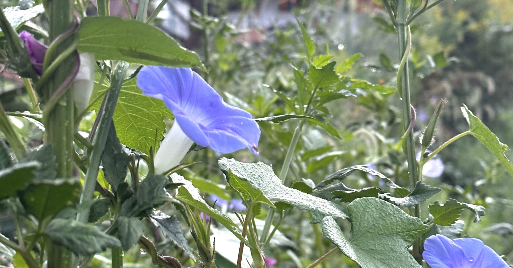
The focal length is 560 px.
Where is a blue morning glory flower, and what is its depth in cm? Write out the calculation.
Position in the image: (195, 115)
Edges: (138, 75), (257, 154)
Span in pixels = √((257 − 138)² + (154 − 75)²) = 143 px
Actual span ≈ 7.0 cm
Distance = focal length × actual span / span in pixels = 560 × 7.0 / 143 = 27.4 cm
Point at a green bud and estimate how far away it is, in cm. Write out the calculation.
Position in the image: (432, 125)
Edges: (422, 150), (442, 99)
Span in pixels = √((442 − 422)² + (150 − 99)²) = 55 px
Actual span ≈ 3.1 cm
Distance = focal length × actual span / span in pixels = 560 × 3.1 / 55 = 31.6 cm
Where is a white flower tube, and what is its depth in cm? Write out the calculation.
Position in the image: (84, 82)
Edges: (79, 113), (88, 53)
Span in pixels = √((88 − 79)² + (113 − 53)²) = 61 px
Actual span ≈ 2.4 cm
Distance = focal length × actual span / span in pixels = 560 × 2.4 / 61 = 22.0 cm
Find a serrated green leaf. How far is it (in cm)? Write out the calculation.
Position in the image: (278, 189)
Edges: (219, 160), (345, 218)
Span in pixels = √((345 − 219)² + (218 − 160)²) = 139 px
Actual span ≈ 6.6 cm
Distance = focal length × actual span / span in pixels = 560 × 6.6 / 139 = 26.6 cm
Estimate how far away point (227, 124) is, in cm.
28.4
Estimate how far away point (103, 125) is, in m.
0.236
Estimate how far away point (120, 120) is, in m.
0.285
